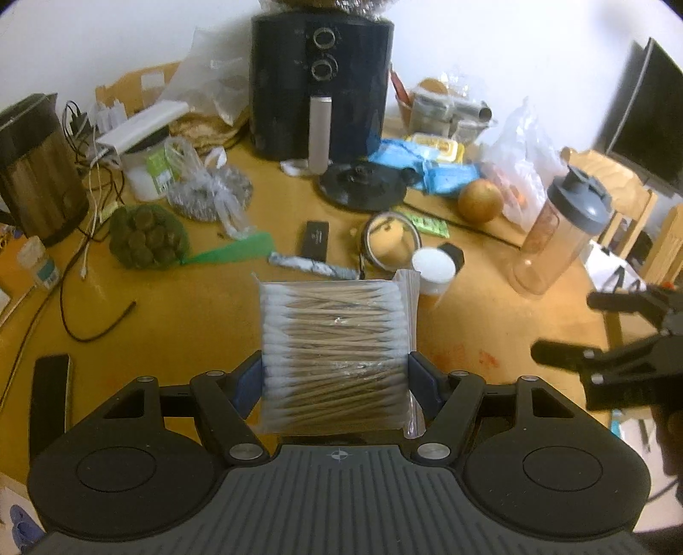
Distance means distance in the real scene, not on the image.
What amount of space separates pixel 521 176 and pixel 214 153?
562 mm

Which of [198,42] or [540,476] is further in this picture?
[198,42]

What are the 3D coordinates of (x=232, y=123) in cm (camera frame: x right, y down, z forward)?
(-21.4, -32.8, 55.7)

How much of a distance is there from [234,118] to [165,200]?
0.23 metres

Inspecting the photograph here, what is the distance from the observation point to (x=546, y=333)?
38.0cm

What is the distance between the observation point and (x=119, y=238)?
0.37 m

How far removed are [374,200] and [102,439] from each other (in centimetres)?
48.1

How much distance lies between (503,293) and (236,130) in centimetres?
59.2

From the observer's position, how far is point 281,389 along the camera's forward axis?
0.436 feet

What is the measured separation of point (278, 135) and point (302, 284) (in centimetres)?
45.6

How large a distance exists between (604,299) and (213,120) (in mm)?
734

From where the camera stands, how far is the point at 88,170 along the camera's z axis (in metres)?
0.54

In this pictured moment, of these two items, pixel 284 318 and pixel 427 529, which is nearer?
pixel 427 529

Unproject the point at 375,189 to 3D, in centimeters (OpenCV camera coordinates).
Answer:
(6.0, -15.7, 50.2)

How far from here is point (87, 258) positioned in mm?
390

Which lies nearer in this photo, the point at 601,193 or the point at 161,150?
the point at 601,193

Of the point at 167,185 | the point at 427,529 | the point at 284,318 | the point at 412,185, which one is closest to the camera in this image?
the point at 427,529

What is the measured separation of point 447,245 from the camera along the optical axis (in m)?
0.41

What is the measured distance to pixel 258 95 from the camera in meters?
0.46

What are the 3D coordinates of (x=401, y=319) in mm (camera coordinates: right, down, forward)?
(31, 16, 153)

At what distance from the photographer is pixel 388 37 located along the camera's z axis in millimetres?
400

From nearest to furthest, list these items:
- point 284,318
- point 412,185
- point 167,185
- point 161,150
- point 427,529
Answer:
point 427,529 < point 284,318 < point 161,150 < point 167,185 < point 412,185

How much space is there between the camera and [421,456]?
0.194 ft
